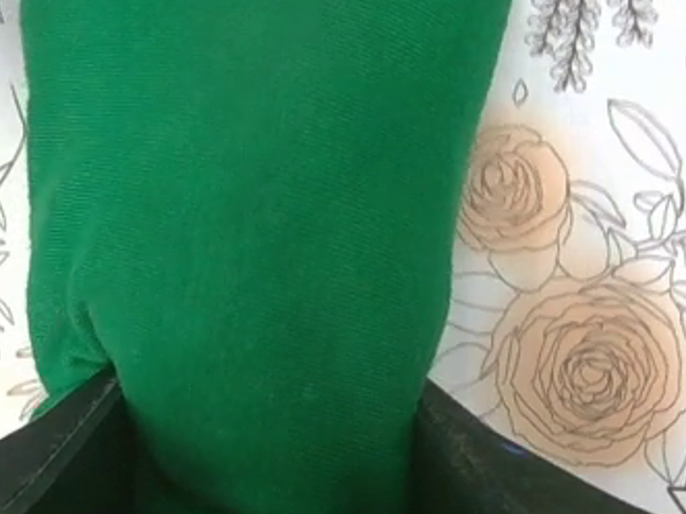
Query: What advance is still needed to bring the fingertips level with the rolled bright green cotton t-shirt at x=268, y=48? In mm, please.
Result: 16 mm
